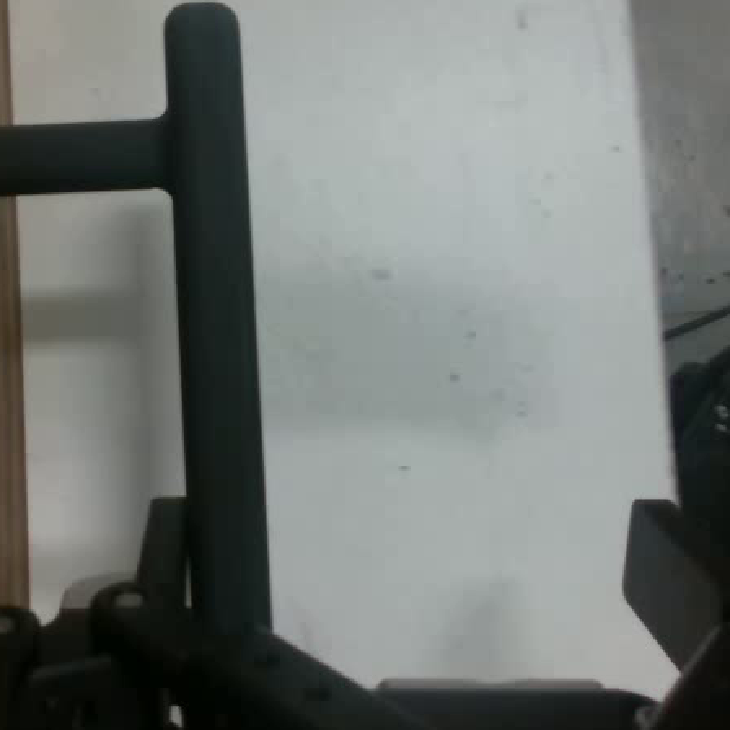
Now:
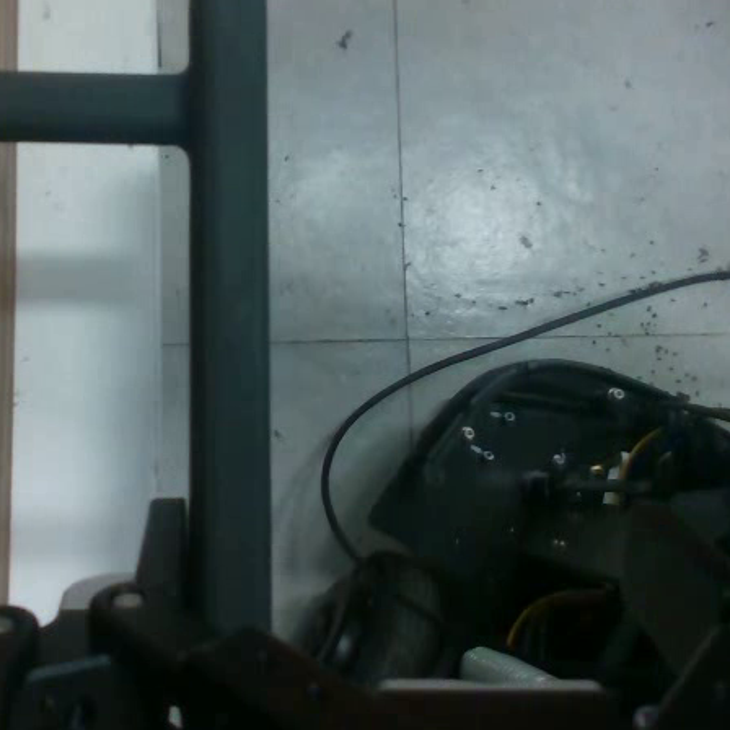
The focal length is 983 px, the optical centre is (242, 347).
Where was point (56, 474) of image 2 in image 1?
[569, 477]
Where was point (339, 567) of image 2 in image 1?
hidden
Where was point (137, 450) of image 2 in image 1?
[646, 449]
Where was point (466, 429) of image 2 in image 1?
[720, 407]
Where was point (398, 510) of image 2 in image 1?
hidden
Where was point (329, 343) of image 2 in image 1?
hidden
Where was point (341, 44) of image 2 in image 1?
[524, 23]
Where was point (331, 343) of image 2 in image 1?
hidden
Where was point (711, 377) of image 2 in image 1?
out of view
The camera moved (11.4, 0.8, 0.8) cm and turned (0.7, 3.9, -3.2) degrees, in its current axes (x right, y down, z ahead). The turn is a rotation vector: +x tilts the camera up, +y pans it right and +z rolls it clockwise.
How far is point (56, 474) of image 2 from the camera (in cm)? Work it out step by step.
In image 1: (569, 477)
Lens distortion: small
Without the rotation = (569, 477) rotated by (-0.7, -3.9, 3.2) degrees = (489, 502)
Shift in x = 489 - 56 = 433 px
Pixels from centre = 489 - 242 = 247 px
Depth = (focal length × move right - pixels from centre × move ahead) / shift = (983 × 11.4 - 247 × 0.8) / 433 = (11206.2 - 197.6) / 433 = 11008.6 / 433 = 25.4 cm
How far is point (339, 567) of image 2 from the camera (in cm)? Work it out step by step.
In image 1: hidden, so can't triangulate
Depth ≈ 82.0 cm
